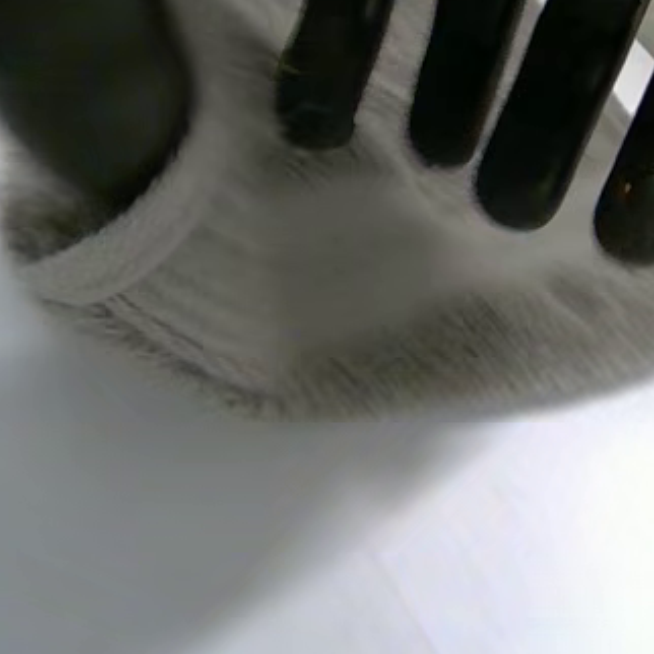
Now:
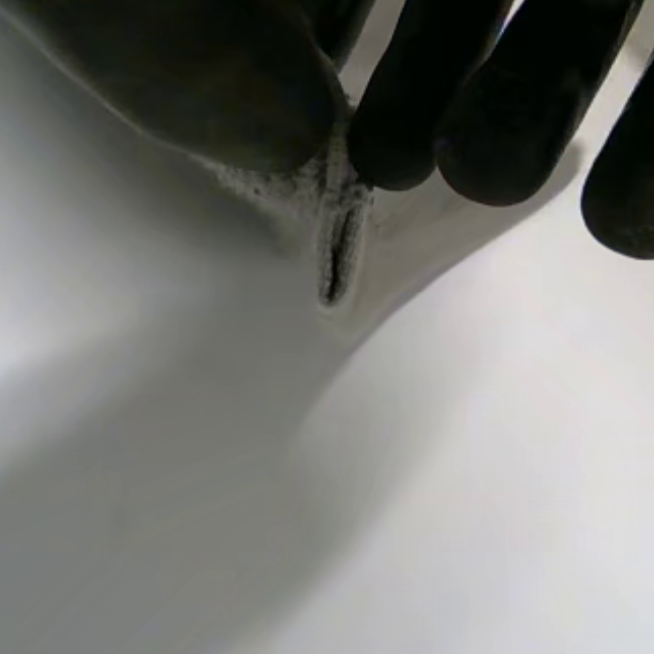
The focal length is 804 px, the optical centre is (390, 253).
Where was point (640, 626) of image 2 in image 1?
out of view
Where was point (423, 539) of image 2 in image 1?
out of view
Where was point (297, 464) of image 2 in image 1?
out of view
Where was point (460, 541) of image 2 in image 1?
out of view
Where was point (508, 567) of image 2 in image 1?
out of view
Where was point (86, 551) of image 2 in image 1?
out of view
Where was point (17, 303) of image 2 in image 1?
out of view
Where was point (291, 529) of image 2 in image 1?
out of view
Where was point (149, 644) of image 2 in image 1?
out of view
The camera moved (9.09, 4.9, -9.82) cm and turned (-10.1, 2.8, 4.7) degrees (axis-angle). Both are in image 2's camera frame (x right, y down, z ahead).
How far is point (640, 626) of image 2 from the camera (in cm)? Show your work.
In image 1: out of view, so can't triangulate
Estimated depth ≈ 29.2 cm
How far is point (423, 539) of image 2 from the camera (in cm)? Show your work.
In image 1: out of view, so can't triangulate
Estimated depth ≈ 25.8 cm
